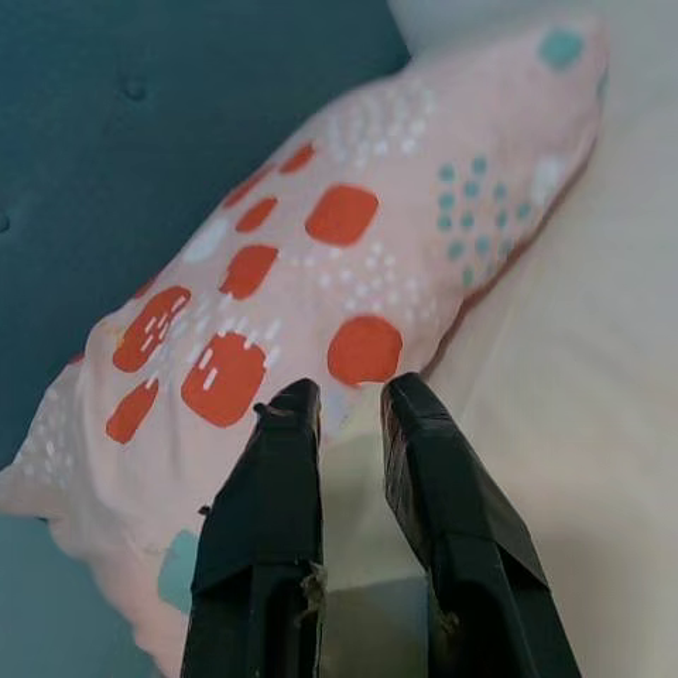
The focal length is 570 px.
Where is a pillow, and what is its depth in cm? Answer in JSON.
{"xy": [336, 254], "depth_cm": 44.0}
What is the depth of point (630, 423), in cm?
36.2
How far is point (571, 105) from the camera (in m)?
0.488
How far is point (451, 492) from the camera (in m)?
0.071
